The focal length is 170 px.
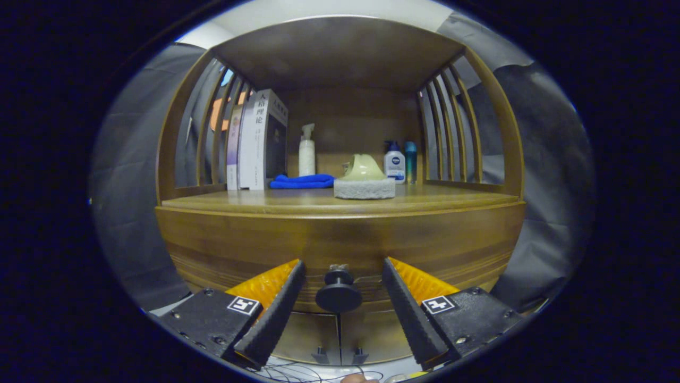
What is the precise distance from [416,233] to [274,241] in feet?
0.415

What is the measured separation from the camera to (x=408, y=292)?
0.083 metres

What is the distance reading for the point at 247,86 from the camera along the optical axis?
33.4 centimetres

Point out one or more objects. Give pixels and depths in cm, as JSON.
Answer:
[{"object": "folded blue cloth", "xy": [302, 182], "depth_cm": 33.8}, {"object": "sponge block", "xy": [364, 188], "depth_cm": 17.0}, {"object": "spray bottle", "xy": [306, 151], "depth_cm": 43.2}, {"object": "drawer knob", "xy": [339, 291], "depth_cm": 10.2}]

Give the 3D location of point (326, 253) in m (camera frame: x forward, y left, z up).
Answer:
(0.139, 0.016, -0.058)

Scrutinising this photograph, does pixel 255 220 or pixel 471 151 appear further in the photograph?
pixel 471 151

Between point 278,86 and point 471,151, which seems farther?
point 278,86

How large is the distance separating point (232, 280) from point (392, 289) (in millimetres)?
171

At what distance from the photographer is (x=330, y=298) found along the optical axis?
0.102 m

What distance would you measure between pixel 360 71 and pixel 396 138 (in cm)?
25.6

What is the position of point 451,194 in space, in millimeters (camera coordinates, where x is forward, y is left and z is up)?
(196, -143, -1)

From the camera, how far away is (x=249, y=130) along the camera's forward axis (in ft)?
1.007

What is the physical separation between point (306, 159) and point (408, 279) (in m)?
0.400

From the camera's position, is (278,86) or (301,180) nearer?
(301,180)

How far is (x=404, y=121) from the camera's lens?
1.517ft

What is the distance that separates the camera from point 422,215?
0.138 metres

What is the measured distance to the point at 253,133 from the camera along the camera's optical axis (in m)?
0.308

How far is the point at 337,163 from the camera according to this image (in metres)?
0.481
